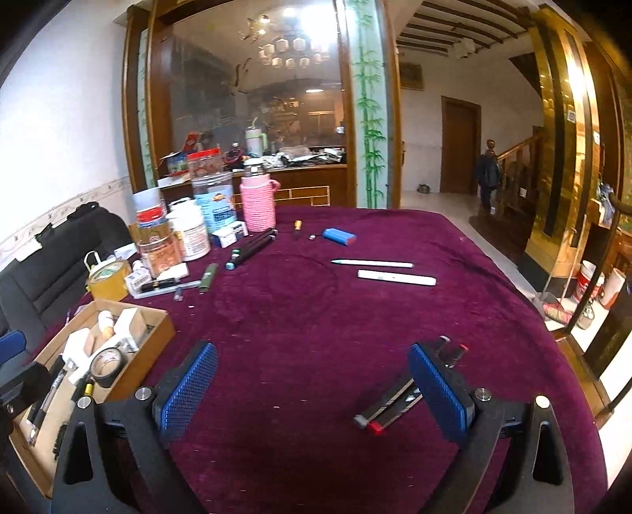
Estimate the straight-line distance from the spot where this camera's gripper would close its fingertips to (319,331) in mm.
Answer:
171

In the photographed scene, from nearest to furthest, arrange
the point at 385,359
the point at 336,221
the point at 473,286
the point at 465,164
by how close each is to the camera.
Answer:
the point at 385,359 → the point at 473,286 → the point at 336,221 → the point at 465,164

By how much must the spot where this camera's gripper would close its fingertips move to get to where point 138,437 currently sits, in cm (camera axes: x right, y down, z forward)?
(-5.1, 1.1, -8.6)

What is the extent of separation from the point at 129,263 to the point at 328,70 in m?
1.370

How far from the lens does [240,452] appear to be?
16.2 cm

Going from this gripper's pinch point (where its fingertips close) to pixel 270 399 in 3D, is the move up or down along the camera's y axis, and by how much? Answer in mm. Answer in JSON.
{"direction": "down", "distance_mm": 88}

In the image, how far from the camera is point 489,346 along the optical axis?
0.237 meters

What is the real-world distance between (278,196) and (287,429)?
1230 millimetres

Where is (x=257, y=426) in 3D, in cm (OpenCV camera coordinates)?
(-5.0, 14.1, 18.6)

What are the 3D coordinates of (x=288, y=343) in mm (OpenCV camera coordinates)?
(-28, 85, 280)

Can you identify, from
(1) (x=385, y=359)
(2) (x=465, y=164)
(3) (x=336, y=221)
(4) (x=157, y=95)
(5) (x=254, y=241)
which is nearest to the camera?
(1) (x=385, y=359)

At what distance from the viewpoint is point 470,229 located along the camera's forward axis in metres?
2.563

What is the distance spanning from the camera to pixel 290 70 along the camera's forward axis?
1040 millimetres

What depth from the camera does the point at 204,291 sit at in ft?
1.255

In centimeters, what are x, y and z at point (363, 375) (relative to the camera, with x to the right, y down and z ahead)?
(5.3, 10.7, 23.4)

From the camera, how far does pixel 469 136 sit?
3.535m

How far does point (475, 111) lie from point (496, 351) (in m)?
5.396

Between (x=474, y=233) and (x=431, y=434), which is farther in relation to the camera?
(x=474, y=233)

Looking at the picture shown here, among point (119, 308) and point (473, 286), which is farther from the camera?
point (473, 286)

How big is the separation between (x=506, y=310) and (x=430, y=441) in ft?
0.821

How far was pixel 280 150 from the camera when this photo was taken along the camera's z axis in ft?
4.213

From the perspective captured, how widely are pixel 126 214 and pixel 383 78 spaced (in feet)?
6.655

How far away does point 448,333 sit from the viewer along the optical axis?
27.0 centimetres

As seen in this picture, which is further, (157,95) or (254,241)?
(157,95)

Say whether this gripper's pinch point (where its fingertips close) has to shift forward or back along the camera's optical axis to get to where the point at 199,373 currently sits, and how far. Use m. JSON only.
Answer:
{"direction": "back", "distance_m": 0.040}

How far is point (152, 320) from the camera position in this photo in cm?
28.4

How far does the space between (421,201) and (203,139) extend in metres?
3.480
